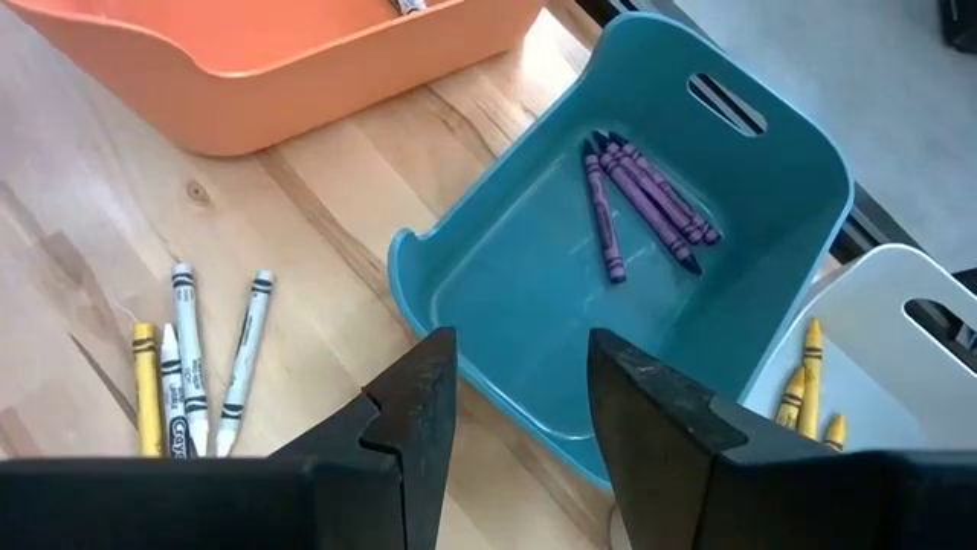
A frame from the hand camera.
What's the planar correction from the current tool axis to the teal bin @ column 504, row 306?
0.1 centimeters left; 5.4 centimeters down
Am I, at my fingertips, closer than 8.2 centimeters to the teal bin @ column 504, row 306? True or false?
False
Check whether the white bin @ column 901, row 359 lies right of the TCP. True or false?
True
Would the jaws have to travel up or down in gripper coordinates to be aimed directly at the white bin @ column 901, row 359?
Down
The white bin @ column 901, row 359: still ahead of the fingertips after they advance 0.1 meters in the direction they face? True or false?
True
